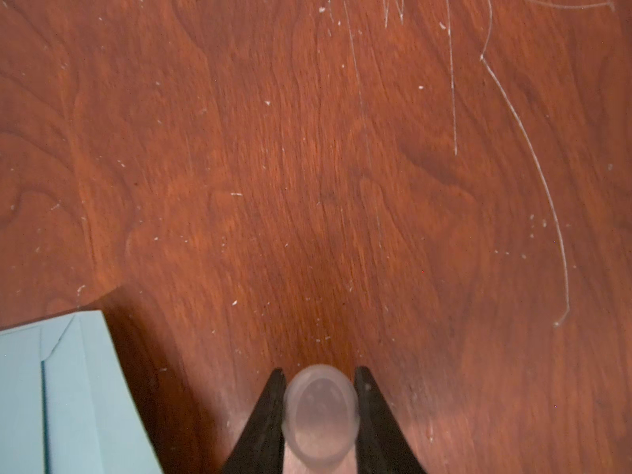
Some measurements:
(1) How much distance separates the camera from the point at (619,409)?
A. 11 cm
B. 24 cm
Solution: A
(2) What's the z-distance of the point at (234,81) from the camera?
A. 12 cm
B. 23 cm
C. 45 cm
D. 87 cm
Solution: A
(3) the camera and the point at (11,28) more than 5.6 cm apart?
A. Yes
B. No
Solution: A
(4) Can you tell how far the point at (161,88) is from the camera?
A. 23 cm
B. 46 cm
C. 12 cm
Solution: C
